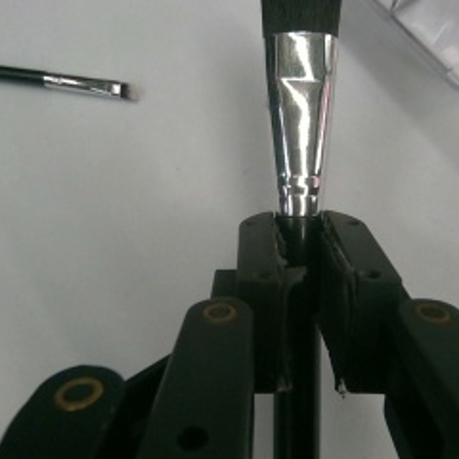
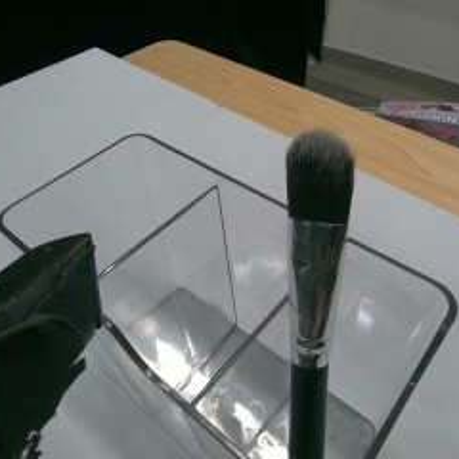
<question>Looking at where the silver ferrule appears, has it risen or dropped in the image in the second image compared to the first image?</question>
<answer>dropped</answer>
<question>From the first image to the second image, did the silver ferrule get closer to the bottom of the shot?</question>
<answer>yes</answer>
